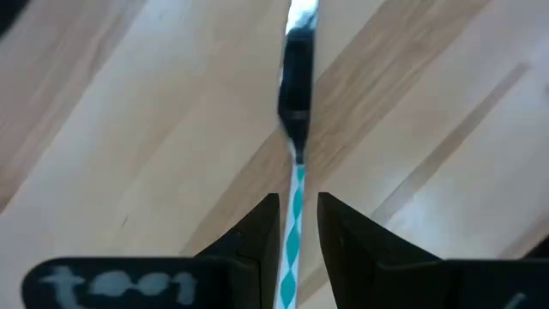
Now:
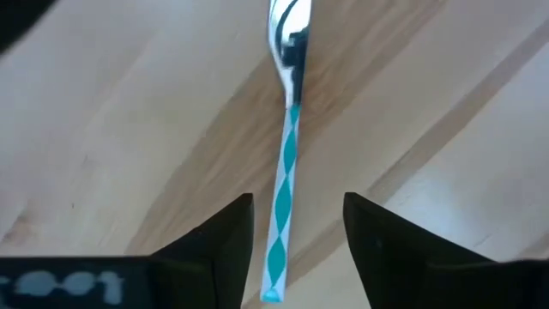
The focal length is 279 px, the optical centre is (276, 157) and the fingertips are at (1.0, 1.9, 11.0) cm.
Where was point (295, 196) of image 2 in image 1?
[302, 235]
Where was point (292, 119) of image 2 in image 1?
[299, 176]
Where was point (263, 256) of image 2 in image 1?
[277, 286]
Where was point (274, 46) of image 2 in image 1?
[280, 119]
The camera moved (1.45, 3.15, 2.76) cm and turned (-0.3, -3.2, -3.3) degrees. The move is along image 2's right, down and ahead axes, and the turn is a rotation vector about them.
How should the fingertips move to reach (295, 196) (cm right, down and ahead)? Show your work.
Same point in image 1: (302, 235)
Lens distortion: small
Corrected for the turn = (302, 235) rotated by (0.3, 3.2, 3.3) degrees = (313, 236)
Shift in y = 236 − 196 = 40 px
Pixels from centre = 236 − 157 = 79 px
Depth = (focal length × move down − pixels from centre × move ahead) ÷ shift = (279 × 3.15 − 79 × 2.76) ÷ 40 = (878.85 − 218.04) ÷ 40 = 660.81 ÷ 40 = 16.5 cm
Right of the camera = (x − centre x) × depth ÷ focal length = (295 − 276) × 16.5 ÷ 279 = 1.1 cm
Down from the camera = (y − centre y) × depth ÷ focal length = (196 − 157) × 16.5 ÷ 279 = 2.3 cm
Offset = (right, down, depth) − fingertips = (1.1, 2.3, 16.5) − (1.0, 1.9, 11.0) = (0.1, 0.4, 5.5) cm
If I closed now, would that point be between the fingertips? no
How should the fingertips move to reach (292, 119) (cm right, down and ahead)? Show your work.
Same point in image 1: (299, 176)
Lens distortion: small
Corrected for the turn = (299, 176) rotated by (0.3, 3.2, 3.3) degrees = (314, 176)
Shift in y = 176 − 119 = 57 px
Pixels from centre = 176 − 157 = 19 px
Depth = (focal length × move down − pixels from centre × move ahead) ÷ shift = (279 × 3.15 − 19 × 2.76) ÷ 57 = (878.85 − 52.44) ÷ 57 = 826.41 ÷ 57 = 14.5 cm
Right of the camera = (x − centre x) × depth ÷ focal length = (292 − 276) × 14.5 ÷ 279 = 0.8 cm
Down from the camera = (y − centre y) × depth ÷ focal length = (119 − 157) × 14.5 ÷ 279 = -2.0 cm
Offset = (right, down, depth) − fingertips = (0.8, -2.0, 14.5) − (1.0, 1.9, 11.0) = (-0.2, -3.9, 3.5) cm
If I closed now, would that point be between the fingertips? no
